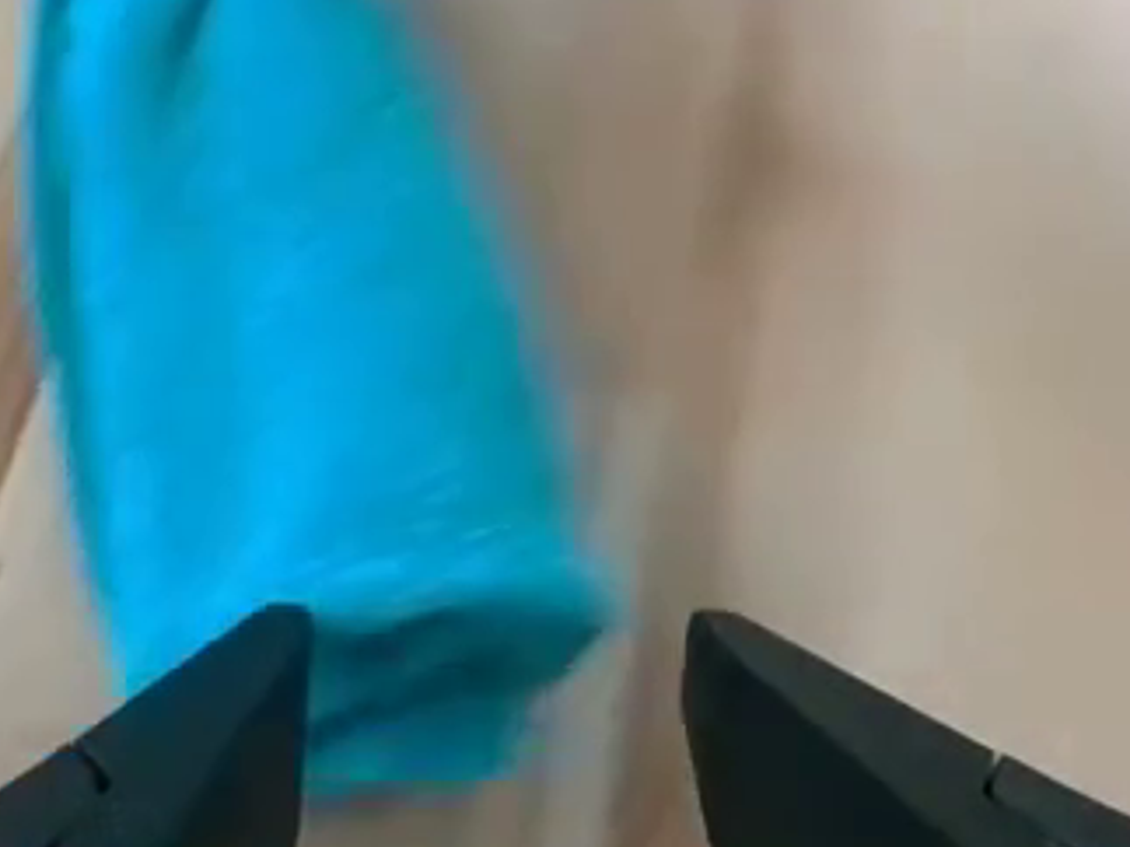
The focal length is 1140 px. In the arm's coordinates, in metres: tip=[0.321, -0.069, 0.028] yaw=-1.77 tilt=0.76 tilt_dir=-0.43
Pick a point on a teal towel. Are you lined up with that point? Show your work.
Teal towel: pixel (278, 288)
Going straight down, the gripper lands at: (468, 703)
Offset right in the picture ~ -0.024 m
Offset up in the picture ~ 0.048 m
Picture right, in the arm's axes = (cos(yaw), sin(yaw)) = (cos(-1.77), sin(-1.77)) = (-0.198, -0.980)
Picture up, in the arm's axes = (-sin(yaw), cos(yaw)) = (0.980, -0.198)
Move = offset right * picture right + offset up * picture up = -0.024 * (-0.198, -0.980) + 0.048 * (0.980, -0.198) = (0.052, 0.014) m
Target = tip + move = (0.321, -0.069) + (0.052, 0.014) = (0.373, -0.055) m
Length of the move = sqrt(0.052**2 + 0.014**2) = 0.054 m
Lined up (within 0.02 m)? 0.054 >= 0.02, so no
